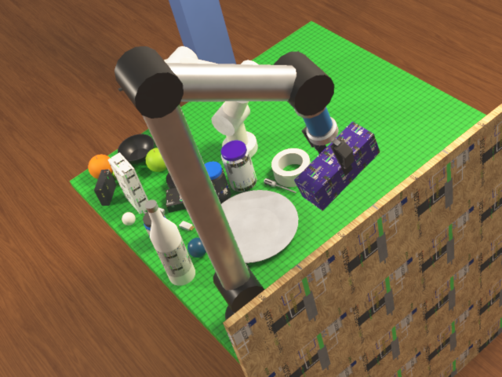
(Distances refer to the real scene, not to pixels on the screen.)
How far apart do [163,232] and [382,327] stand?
2.360 feet

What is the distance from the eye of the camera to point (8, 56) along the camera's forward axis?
4854 millimetres

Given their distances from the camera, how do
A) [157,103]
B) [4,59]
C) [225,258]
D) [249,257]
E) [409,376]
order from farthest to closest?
[4,59] > [409,376] > [249,257] > [225,258] > [157,103]

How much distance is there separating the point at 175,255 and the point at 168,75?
2.545 ft

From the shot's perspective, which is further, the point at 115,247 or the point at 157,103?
the point at 115,247

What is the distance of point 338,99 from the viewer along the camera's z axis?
2.531 meters

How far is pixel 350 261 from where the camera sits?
1946 mm

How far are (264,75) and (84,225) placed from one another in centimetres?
238.0

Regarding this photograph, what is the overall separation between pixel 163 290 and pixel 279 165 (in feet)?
3.986

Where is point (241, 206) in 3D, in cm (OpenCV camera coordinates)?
(-2.9, 5.5, 228.4)

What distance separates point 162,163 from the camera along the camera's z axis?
7.962 feet

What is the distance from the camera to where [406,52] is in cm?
408.8

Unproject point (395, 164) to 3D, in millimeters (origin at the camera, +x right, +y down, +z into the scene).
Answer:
(429, -71, 2284)

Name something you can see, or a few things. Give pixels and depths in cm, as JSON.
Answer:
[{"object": "box", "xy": [329, 170], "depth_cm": 178.0}, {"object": "bottle", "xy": [169, 247], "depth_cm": 202.1}]

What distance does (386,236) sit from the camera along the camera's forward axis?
1995 millimetres

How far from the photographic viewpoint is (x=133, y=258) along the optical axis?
3.497 meters

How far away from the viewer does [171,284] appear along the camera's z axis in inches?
84.65

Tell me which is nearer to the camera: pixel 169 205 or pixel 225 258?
pixel 225 258
